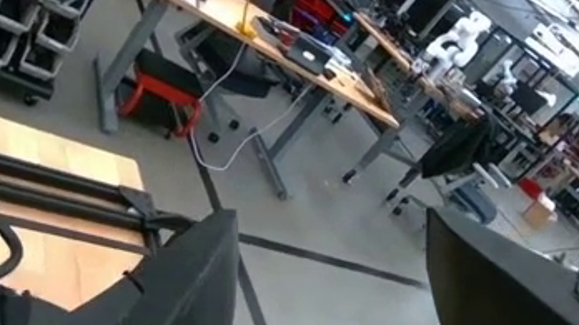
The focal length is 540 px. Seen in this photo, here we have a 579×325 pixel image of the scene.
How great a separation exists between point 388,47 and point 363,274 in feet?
5.715

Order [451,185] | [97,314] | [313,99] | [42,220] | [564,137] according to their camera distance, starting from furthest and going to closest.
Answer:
[564,137], [451,185], [313,99], [42,220], [97,314]

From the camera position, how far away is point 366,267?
3.263 meters

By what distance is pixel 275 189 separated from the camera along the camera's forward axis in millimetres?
3260

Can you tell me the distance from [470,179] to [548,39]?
6.196 feet

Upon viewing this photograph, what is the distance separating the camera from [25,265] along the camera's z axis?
672 millimetres

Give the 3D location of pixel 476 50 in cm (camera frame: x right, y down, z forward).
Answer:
(131.5, -78.7, 379.3)

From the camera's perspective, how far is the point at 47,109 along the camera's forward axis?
2.348 m

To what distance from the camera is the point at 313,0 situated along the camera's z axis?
488.2 cm

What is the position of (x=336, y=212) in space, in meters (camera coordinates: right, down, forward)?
(0.309, 0.324, 3.585)

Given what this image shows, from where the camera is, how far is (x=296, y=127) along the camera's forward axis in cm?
342.1

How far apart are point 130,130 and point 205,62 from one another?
2.044 feet

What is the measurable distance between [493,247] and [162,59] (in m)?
2.850

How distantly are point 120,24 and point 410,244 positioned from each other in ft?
8.399

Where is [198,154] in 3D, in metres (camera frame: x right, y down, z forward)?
(-0.498, -0.048, 2.956)

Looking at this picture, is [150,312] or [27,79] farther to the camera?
[27,79]

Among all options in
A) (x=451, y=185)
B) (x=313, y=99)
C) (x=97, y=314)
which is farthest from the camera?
(x=451, y=185)

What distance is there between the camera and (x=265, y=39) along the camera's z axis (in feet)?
8.623

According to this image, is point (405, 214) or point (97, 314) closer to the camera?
point (97, 314)

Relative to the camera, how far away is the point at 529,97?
5036mm

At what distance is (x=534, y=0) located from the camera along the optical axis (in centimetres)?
502.5

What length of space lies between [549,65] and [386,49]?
1.967 meters

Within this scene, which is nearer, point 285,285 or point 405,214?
point 285,285
